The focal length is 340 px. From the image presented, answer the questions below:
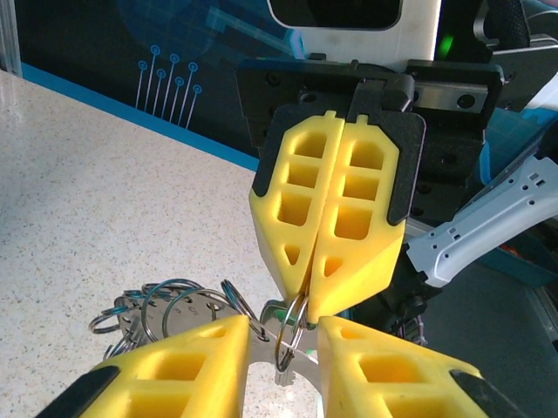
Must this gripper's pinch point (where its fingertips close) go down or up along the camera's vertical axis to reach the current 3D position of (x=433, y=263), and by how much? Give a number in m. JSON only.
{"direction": "down", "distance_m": 0.036}

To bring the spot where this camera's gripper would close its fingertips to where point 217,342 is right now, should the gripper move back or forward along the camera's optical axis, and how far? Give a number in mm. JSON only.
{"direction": "back", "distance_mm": 19}

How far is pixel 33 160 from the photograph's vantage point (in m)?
0.510

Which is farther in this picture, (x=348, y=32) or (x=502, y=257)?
(x=502, y=257)

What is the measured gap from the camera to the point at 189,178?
617 mm

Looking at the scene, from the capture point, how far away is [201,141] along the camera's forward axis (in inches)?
28.36

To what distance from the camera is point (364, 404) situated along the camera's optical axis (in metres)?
0.054

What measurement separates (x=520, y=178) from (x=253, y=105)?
377 mm

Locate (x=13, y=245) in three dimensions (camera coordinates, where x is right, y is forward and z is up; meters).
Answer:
(-0.328, 0.415, -0.045)

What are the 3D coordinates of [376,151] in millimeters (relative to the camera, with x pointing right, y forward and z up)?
(32, 110, 18)

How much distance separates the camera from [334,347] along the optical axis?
0.235ft

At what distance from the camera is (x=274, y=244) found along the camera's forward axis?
10.3cm

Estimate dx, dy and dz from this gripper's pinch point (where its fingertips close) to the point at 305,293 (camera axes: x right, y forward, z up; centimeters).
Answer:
(0.7, 0.7, 0.9)

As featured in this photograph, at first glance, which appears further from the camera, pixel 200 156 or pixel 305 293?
pixel 200 156

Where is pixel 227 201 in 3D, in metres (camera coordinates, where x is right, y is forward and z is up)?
(-0.093, 0.614, 0.012)

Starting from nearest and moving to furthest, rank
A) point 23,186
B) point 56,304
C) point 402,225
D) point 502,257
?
point 402,225 < point 56,304 < point 23,186 < point 502,257

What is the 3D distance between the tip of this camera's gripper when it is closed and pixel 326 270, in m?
0.022

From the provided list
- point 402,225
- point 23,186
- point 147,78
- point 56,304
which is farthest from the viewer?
point 147,78

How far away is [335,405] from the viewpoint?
0.221 feet

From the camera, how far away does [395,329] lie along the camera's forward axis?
499mm

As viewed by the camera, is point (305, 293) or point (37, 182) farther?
point (37, 182)

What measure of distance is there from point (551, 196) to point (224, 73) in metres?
0.544

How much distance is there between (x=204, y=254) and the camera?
51.8 cm

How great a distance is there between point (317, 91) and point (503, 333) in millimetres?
750

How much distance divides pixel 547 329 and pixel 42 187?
101.2cm

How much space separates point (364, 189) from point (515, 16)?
163 mm

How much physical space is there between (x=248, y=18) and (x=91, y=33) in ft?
0.973
